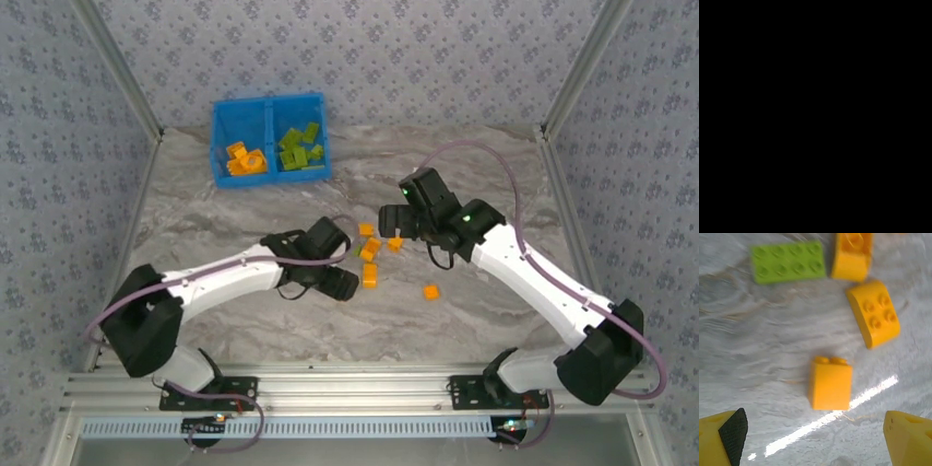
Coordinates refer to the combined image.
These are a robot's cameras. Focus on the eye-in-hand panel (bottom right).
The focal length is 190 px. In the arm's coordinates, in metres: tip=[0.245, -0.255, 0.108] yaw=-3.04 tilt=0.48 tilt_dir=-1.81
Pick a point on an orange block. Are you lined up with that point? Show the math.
Orange block: pixel (830, 383)
Where the gripper would land: (797, 386)
Error right in the picture ≈ 0.025 m
Error up in the picture ≈ 0.008 m
Picture right, in the arm's axes = (cos(yaw), sin(yaw)) = (cos(-3.04), sin(-3.04)) = (-0.995, -0.101)
Picture up, in the arm's axes = (-sin(yaw), cos(yaw)) = (0.101, -0.995)
Move = error right × picture right + error up × picture up = 0.025 × (-0.995, -0.101) + 0.008 × (0.101, -0.995) = (-0.024, -0.010) m
Goal = tip + move = (0.245, -0.255) + (-0.024, -0.010) = (0.221, -0.265) m
Distance to move = √((-0.024)² + (-0.010)²) = 0.026 m
Lined up (within 0.02 m)? 0.026 ≥ 0.02, so no
